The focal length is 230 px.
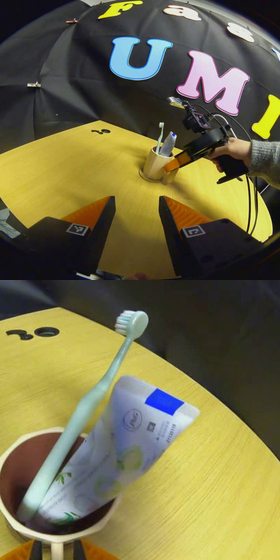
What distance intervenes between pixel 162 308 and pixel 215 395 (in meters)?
0.21

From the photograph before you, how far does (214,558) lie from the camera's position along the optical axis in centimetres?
22.4

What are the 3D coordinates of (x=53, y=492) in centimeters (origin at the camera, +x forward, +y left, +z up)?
(11.7, 4.9, -4.9)

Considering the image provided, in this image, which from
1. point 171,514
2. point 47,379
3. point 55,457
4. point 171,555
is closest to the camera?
point 55,457

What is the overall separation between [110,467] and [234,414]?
40.8 cm

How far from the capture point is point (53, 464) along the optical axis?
12.7cm

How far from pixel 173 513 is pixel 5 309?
798mm

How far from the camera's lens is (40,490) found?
11.9 centimetres

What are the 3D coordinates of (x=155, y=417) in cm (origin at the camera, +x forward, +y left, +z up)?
(8.4, -0.6, 0.1)

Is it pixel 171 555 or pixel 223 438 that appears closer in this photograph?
pixel 171 555

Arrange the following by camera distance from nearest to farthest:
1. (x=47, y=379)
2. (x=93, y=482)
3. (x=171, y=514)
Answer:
(x=93, y=482)
(x=171, y=514)
(x=47, y=379)

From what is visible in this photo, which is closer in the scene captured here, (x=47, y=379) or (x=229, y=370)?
(x=47, y=379)

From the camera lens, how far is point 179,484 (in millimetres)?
278

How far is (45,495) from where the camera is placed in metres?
0.12

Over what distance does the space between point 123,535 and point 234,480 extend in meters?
0.20

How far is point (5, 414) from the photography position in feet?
0.87

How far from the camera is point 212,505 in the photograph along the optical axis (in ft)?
0.90

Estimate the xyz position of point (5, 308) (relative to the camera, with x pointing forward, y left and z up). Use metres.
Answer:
(0.561, 0.398, 0.456)

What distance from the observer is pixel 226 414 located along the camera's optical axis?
0.42 metres

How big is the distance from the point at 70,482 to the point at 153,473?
17.8 cm

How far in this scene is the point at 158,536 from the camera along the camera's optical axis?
0.22 meters

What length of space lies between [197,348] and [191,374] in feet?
0.26

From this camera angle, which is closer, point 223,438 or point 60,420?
point 60,420
